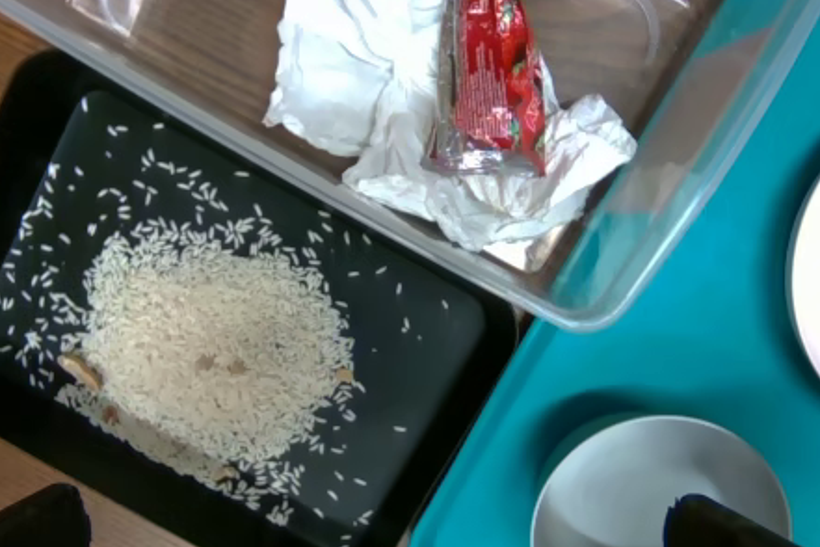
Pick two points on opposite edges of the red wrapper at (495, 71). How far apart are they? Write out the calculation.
True size: about 4.5 cm
Edge pixels: (439, 71), (542, 71)
Apparent size = 542 - 439 = 103 px
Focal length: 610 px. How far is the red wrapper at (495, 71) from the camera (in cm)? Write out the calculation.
Distance = focal length * true size / apparent size = 610 * 4.5 / 103 = 26.7 cm
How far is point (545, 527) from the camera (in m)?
0.32
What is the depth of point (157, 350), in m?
0.33
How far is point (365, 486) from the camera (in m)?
0.34
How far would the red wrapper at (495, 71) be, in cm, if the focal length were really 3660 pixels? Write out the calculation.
Distance = focal length * true size / apparent size = 3660 * 4.5 / 103 = 159.9 cm
